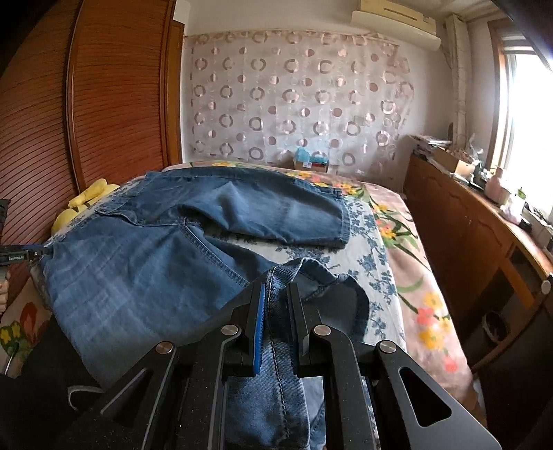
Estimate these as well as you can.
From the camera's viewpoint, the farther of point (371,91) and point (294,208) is point (371,91).
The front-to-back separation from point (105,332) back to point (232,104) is 172.6 cm.
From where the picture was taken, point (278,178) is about 50.2 cm away.
